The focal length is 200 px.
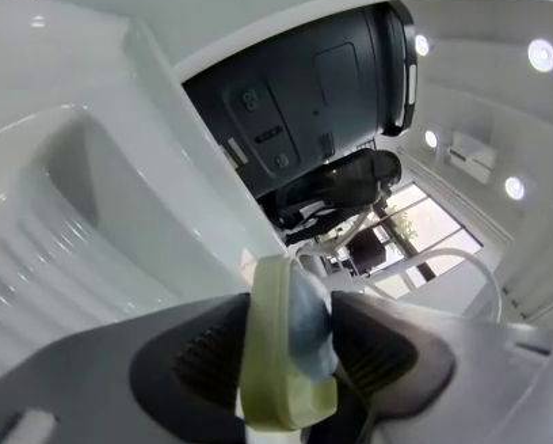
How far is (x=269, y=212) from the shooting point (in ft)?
4.084

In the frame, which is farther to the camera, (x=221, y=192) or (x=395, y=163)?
(x=395, y=163)

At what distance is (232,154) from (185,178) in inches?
16.66

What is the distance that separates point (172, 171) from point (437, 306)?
6003 millimetres

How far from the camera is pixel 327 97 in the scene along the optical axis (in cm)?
49.4

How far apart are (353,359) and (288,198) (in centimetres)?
114.1

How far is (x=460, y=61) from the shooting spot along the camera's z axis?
2.797 metres

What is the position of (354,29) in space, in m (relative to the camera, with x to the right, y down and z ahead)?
(0.190, -0.481, 0.358)

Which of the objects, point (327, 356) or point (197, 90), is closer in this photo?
point (327, 356)

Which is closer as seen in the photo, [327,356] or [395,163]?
[327,356]

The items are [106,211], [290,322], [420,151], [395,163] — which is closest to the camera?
[290,322]

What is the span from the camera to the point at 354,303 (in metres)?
0.084

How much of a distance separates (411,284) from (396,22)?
603.3cm

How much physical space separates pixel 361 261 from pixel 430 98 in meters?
5.627

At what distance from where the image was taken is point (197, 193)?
0.638 feet

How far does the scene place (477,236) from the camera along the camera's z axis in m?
4.145

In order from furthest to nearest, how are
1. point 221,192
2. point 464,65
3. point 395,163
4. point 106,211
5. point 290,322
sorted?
point 464,65, point 395,163, point 221,192, point 106,211, point 290,322

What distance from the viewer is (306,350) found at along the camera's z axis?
0.300 feet

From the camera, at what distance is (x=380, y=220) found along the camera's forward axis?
621.5 cm

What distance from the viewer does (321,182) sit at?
113.7cm

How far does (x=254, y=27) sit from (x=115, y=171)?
216 millimetres

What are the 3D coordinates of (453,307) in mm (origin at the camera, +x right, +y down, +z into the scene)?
(4201, 2219, 3831)

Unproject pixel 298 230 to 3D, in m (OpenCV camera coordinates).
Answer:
(0.158, 0.060, 1.447)
